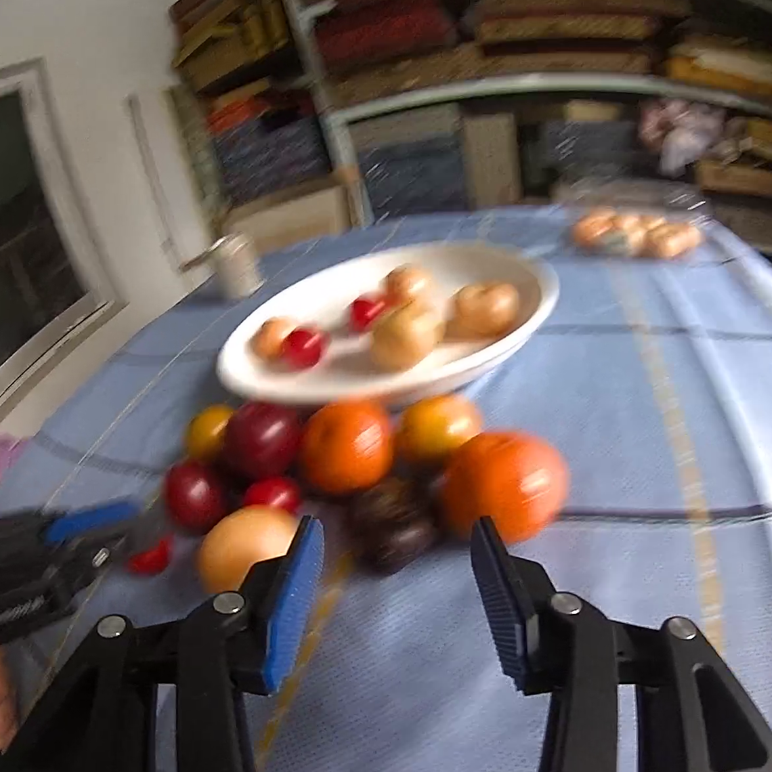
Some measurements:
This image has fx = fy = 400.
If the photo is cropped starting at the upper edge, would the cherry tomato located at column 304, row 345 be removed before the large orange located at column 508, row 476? Yes.
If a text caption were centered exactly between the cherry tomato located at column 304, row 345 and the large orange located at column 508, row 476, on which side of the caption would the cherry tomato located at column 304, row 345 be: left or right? Left.
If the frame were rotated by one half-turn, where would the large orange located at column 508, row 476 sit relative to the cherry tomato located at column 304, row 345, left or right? Left.
